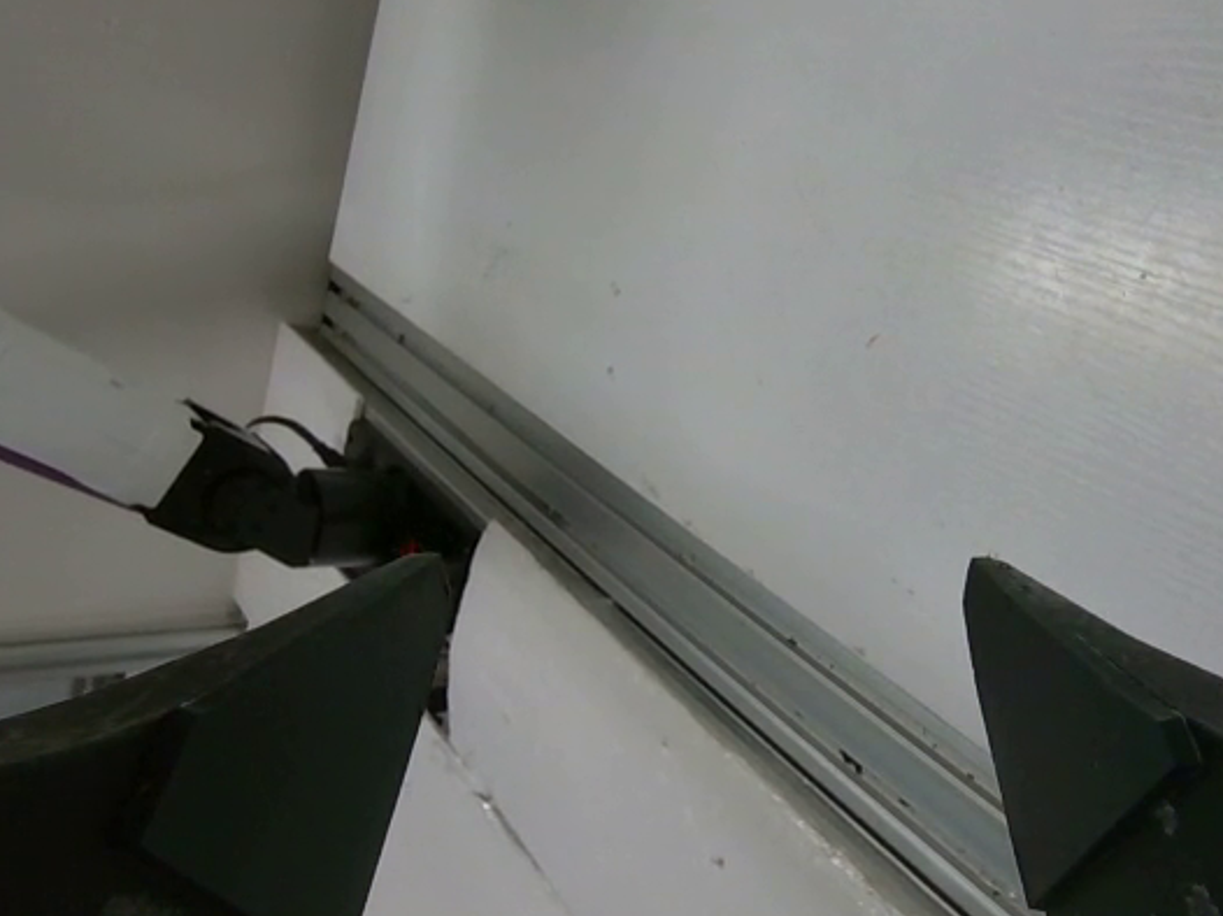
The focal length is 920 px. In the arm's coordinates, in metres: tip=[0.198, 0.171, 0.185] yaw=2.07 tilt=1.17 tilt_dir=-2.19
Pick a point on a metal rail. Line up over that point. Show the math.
Metal rail: pixel (910, 779)
Spot straight below the gripper: (1141, 568)
Offset right in the image: about -0.087 m
Offset up in the image: about -0.076 m
Image right, in the arm's axes = (cos(yaw), sin(yaw)) = (cos(2.07), sin(2.07)) = (-0.479, 0.878)
Image up, in the arm's axes = (-sin(yaw), cos(yaw)) = (-0.878, -0.479)
Move = offset right * image right + offset up * image up = -0.087 * (-0.479, 0.878) + (-0.076) * (-0.878, -0.479) = (0.108, -0.040) m
Target = tip + move = (0.198, 0.171) + (0.108, -0.040) = (0.306, 0.131) m
Distance to move = sqrt(0.108^2 + (-0.040)^2) = 0.115 m
Lined up already (within 0.02 m)? 0.115 >= 0.02, so no
